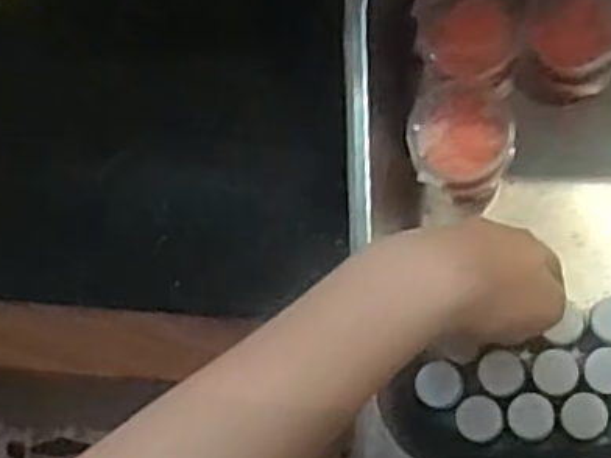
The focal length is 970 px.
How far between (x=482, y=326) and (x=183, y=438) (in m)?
0.144

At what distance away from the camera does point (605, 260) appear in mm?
579

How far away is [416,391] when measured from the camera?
0.529 m

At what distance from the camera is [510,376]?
52.7 cm

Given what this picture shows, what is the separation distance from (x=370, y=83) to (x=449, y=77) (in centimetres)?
5.4

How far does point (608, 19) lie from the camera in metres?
0.571

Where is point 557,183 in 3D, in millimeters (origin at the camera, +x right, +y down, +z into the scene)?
(155, -29, 587)

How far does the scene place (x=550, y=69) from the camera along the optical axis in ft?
1.904

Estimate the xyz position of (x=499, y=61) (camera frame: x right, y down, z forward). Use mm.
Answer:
(115, -99, 573)

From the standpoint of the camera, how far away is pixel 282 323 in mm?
410

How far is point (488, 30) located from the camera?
22.47 inches

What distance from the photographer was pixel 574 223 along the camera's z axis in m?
0.581

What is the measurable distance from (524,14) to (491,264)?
0.200 m

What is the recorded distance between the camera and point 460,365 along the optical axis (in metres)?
0.535

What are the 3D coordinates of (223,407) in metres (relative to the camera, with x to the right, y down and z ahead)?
(-0.032, 0.070, 0.384)
